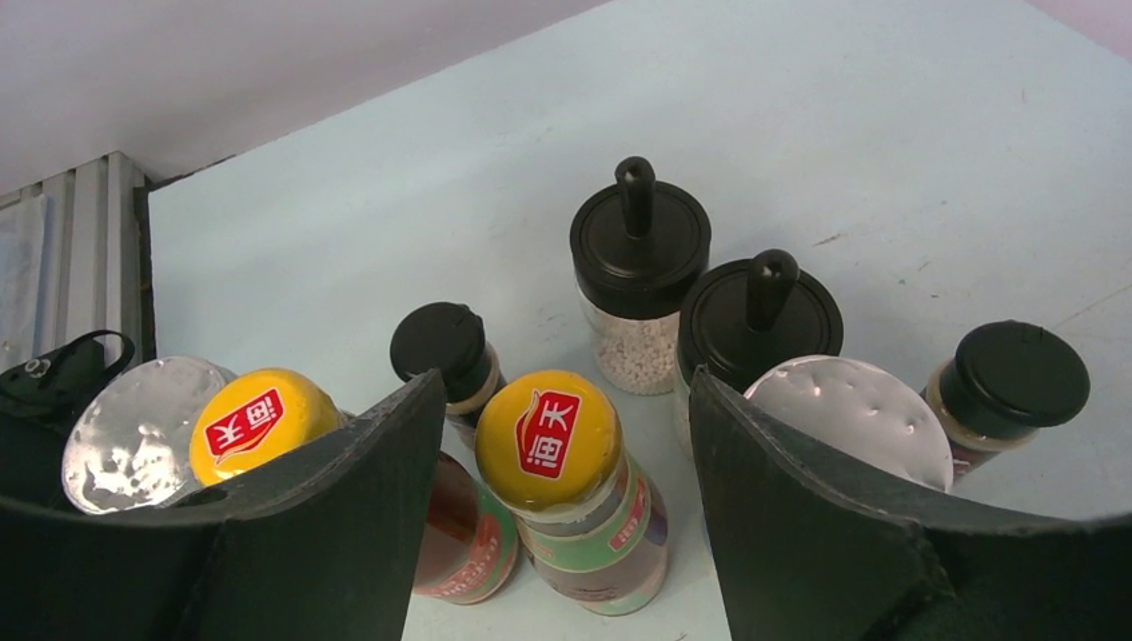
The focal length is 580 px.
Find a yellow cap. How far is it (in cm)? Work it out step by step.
Location: (268, 413)
Edges: (189, 451), (317, 387)
Size in the image = sqrt((317 - 189)**2 + (451 - 387)**2) = 143 px
True size ~ 3.3 cm
Distance = focal length * true size / size in the image = 580 * 3.3 / 143 = 13.4 cm
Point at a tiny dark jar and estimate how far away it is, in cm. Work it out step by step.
Location: (1008, 390)
Edges: (970, 331), (1030, 440)
Size in the image = sqrt((1030 - 970)**2 + (440 - 331)**2) = 124 px
True size ~ 4.3 cm
Distance = focal length * true size / size in the image = 580 * 4.3 / 124 = 20.1 cm
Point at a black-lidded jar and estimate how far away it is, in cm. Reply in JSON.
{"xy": [438, 341], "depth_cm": 24.2}
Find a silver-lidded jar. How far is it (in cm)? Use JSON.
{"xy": [127, 470], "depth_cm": 18.2}
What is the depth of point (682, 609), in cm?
27.2
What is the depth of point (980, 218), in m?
0.355
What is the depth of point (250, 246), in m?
0.434
